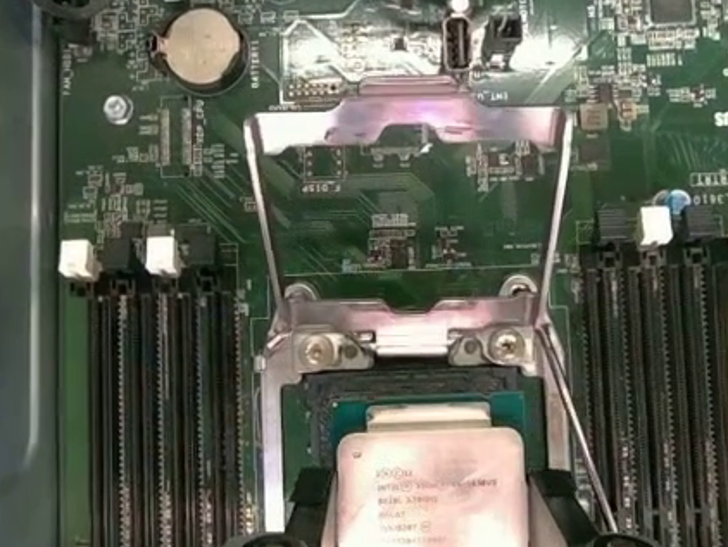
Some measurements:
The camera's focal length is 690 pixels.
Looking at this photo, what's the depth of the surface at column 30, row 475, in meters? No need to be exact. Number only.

0.17

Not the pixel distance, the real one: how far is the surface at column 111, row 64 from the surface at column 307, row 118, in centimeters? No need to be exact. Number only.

6

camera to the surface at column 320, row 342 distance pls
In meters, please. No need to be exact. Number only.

0.17

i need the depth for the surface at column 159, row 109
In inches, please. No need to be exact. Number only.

7

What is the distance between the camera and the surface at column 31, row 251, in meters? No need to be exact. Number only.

0.17

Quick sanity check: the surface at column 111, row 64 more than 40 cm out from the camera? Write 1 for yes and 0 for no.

0

